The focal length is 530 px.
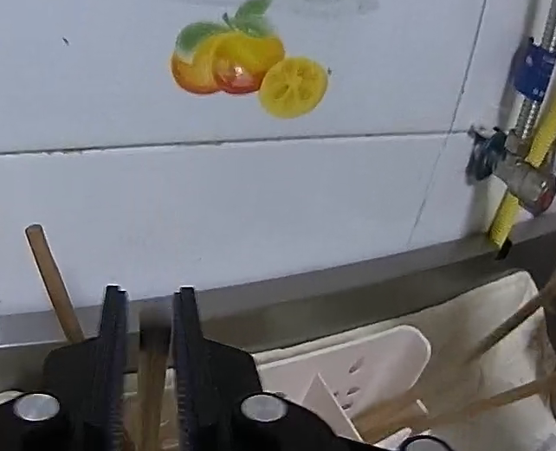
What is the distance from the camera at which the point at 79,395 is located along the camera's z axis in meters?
0.08

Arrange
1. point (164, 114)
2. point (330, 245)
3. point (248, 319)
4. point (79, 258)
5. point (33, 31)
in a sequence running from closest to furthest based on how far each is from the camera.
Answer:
point (33, 31) < point (164, 114) < point (79, 258) < point (248, 319) < point (330, 245)

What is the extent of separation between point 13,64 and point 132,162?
84 millimetres

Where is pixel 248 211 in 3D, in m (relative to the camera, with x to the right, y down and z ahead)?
(-0.019, -0.009, 0.337)

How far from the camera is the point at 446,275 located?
0.47 m

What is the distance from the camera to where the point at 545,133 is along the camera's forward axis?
0.45 meters

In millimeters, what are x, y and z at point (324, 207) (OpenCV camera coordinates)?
(32, -12, 371)

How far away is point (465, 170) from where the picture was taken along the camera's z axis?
436 millimetres

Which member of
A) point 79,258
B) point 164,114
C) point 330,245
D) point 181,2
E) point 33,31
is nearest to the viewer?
point 33,31

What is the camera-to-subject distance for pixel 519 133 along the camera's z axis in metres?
0.40

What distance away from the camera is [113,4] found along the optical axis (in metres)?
0.22

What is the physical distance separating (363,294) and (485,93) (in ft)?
0.60

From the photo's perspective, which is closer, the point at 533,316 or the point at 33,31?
the point at 33,31

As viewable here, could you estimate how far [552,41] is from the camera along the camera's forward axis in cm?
34.8

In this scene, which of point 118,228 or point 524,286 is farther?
point 524,286

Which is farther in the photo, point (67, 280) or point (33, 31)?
point (67, 280)

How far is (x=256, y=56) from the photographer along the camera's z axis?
276mm

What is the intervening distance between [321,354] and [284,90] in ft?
0.49

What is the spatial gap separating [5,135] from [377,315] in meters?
0.32

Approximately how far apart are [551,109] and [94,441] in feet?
1.58

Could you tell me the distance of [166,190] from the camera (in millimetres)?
297

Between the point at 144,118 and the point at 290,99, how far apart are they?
88mm

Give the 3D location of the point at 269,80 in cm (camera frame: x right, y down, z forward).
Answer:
(-0.3, -8.0, 28.9)
